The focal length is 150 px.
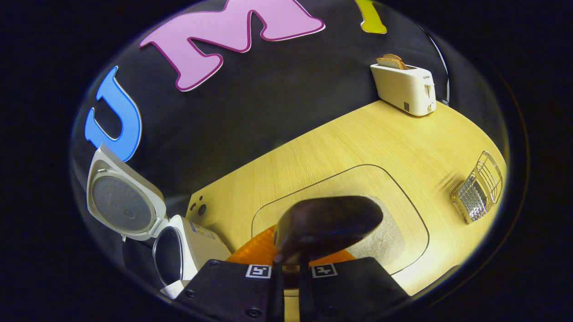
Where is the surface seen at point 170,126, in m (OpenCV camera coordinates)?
(-0.291, -0.100, 0.278)

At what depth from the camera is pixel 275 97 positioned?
0.343 meters

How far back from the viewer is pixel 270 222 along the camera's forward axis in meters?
0.322

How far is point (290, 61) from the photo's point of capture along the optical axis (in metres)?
0.269

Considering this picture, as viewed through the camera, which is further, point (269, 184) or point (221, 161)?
point (221, 161)

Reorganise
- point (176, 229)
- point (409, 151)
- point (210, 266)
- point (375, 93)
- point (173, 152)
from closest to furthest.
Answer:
point (210, 266), point (176, 229), point (409, 151), point (173, 152), point (375, 93)

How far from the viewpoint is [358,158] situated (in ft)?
1.095

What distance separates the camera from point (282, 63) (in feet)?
0.883

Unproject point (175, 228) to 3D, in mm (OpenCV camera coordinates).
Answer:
(-210, 144, 193)

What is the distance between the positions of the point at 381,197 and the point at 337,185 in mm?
104

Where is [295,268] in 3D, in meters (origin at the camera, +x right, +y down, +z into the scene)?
(0.006, 0.074, 0.067)

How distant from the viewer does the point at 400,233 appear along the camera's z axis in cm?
15.3

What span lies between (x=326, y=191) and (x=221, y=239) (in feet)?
1.067

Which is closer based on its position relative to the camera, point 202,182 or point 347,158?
point 347,158

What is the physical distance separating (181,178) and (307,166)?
1.399ft

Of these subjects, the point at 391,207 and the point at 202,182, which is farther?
the point at 202,182

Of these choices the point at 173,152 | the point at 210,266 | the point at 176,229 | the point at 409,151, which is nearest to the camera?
the point at 210,266

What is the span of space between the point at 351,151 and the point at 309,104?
0.190m

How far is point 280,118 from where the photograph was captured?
1.323ft

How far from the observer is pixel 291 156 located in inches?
18.02

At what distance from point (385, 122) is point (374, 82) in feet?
0.600

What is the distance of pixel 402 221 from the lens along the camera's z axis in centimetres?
17.9

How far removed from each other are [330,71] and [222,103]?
29.5cm
